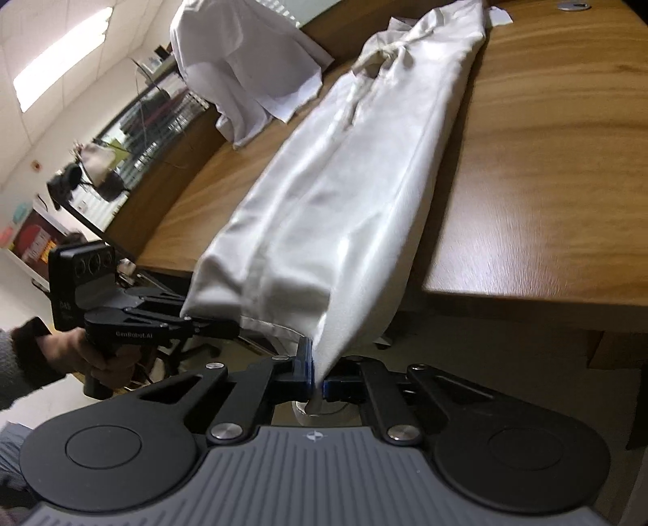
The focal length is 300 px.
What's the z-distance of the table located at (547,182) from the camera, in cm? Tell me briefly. The distance from the camera to the table located at (547,182) is 11.1 cm.
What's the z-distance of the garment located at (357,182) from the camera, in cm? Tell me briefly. The distance from the camera to the garment located at (357,182) is 19.1 cm.
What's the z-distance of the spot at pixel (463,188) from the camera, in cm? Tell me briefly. The distance from the camera to the spot at pixel (463,188) is 14.7 cm.
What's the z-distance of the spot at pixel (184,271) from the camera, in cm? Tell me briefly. The distance from the camera to the spot at pixel (184,271) is 39.2 cm.
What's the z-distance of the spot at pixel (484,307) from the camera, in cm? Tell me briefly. The distance from the camera to the spot at pixel (484,307) is 11.5 cm.
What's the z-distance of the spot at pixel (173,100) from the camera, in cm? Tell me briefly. The distance from the camera to the spot at pixel (173,100) is 86.9 cm.
